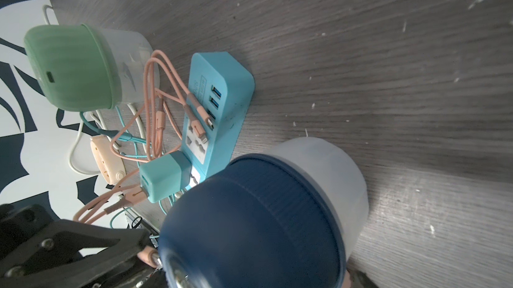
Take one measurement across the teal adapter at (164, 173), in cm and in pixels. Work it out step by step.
True size ≈ 4.0 cm
Edge pixels: (157, 158), (174, 192)
Size in pixels = √((174 − 157)² + (192 − 158)²) = 38 px
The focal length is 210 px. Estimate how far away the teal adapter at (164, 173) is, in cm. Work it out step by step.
Distance = focal length × true size ÷ size in pixels = 210 × 4.0 ÷ 38 = 22.1 cm
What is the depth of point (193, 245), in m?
0.085
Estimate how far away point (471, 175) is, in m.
0.106
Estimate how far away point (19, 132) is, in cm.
56.5
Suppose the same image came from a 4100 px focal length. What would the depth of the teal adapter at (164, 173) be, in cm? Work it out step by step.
Distance = focal length × true size ÷ size in pixels = 4100 × 4.0 ÷ 38 = 431.6 cm
